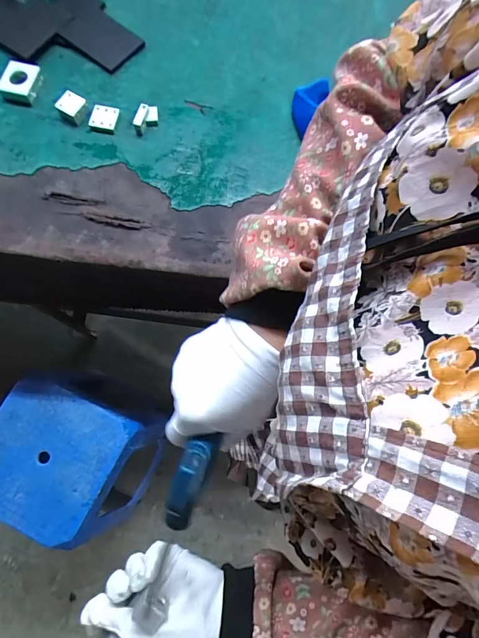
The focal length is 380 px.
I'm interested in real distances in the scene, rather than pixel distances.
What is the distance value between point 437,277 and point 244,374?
139 millimetres

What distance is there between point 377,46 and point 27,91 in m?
0.587

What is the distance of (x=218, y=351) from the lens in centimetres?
27.9

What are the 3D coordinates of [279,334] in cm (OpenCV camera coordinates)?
(2.8, 1.1, 26.5)

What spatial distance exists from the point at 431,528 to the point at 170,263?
1.546 feet

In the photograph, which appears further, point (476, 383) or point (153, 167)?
point (153, 167)

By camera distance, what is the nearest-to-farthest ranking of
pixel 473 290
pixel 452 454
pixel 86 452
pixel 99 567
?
pixel 452 454
pixel 473 290
pixel 86 452
pixel 99 567

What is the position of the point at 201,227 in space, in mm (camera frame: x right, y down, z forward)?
(-56, -136, 567)

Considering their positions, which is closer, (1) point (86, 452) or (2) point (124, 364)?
(1) point (86, 452)

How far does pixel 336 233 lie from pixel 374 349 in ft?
0.253

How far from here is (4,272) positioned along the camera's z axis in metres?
0.595

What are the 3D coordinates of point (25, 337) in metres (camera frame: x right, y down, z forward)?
(-0.628, 0.056, 1.110)

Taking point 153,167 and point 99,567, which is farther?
point 99,567

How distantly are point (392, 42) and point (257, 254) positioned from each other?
0.528 ft

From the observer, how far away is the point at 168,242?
0.557 m

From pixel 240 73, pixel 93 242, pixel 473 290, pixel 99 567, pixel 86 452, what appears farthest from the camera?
pixel 99 567

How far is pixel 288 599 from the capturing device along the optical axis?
0.312 meters

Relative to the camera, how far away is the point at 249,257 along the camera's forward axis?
0.860 feet

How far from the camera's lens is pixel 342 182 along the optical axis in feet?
0.861

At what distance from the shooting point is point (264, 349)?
0.263 metres

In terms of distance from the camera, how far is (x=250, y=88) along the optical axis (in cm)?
64.5

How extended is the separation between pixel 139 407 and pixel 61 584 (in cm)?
54.6

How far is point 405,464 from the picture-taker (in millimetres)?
148
